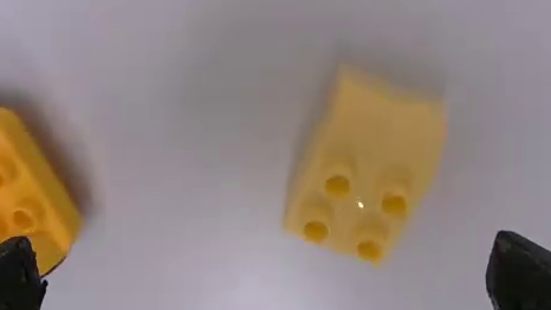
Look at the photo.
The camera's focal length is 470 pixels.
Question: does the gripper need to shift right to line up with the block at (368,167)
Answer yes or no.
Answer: Yes

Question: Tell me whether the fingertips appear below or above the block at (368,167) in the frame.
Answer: Below

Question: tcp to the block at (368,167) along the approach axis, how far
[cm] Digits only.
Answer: 4

